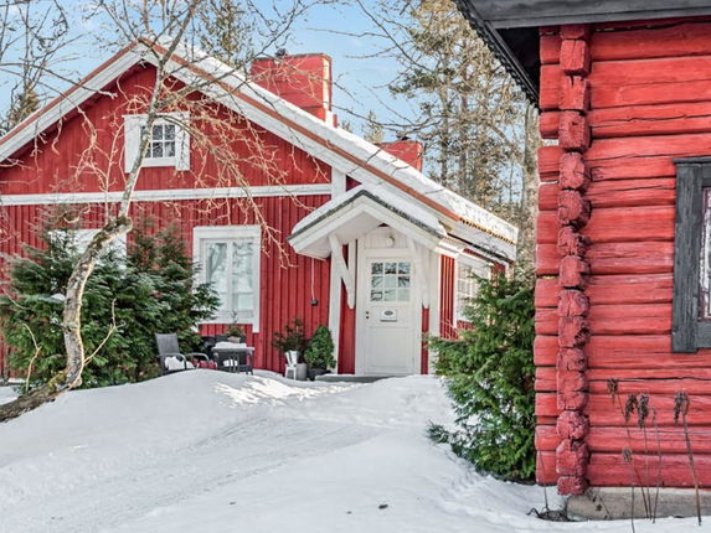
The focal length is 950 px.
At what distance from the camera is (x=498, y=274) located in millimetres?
8828

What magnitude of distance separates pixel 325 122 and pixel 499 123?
11.3 ft

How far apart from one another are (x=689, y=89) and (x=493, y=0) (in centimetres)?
159

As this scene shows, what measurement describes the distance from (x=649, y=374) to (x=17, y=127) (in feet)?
47.5

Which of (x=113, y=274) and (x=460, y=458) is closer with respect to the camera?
(x=460, y=458)

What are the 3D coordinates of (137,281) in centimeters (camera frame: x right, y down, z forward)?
(-315, 22, 1377)

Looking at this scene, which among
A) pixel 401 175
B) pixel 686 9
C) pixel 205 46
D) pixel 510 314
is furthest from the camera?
pixel 401 175

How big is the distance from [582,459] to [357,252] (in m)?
9.64

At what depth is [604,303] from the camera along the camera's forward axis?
23.1ft

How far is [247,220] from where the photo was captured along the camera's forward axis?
17135 millimetres

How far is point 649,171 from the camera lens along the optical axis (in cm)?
694

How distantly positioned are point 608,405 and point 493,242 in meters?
10.2

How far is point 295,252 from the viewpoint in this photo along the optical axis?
16.2 meters

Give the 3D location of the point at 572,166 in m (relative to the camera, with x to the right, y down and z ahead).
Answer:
(1.58, -0.73, 6.87)

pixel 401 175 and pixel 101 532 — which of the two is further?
pixel 401 175

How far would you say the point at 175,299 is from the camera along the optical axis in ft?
48.1

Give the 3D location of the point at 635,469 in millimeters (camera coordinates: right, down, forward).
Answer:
(2059, 1490, 6893)

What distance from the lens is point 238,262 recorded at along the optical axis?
17266mm

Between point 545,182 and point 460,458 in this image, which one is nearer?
point 545,182

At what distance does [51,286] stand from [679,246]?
30.0 ft

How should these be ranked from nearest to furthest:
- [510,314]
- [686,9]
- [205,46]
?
1. [686,9]
2. [510,314]
3. [205,46]

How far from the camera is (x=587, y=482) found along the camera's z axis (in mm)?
6979

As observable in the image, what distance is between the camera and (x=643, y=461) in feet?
22.5
